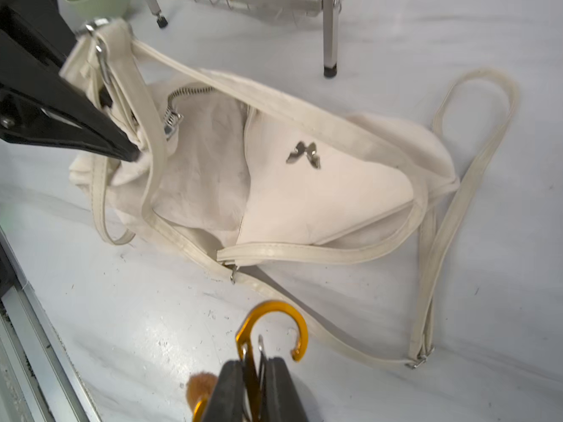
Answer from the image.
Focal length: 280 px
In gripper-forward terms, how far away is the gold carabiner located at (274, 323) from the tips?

13.5 cm along the approach axis.

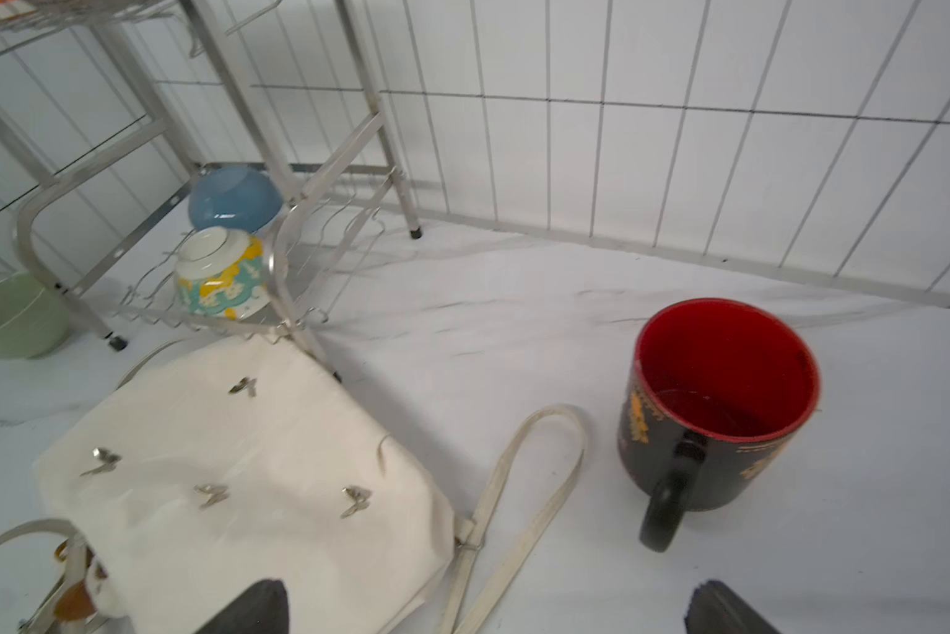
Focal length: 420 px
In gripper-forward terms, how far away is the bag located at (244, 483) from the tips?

20.0 cm along the approach axis.

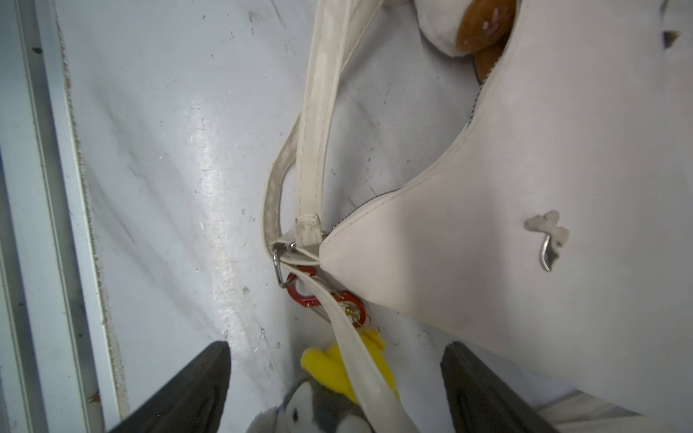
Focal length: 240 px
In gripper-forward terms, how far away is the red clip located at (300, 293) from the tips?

5.0 cm along the approach axis.

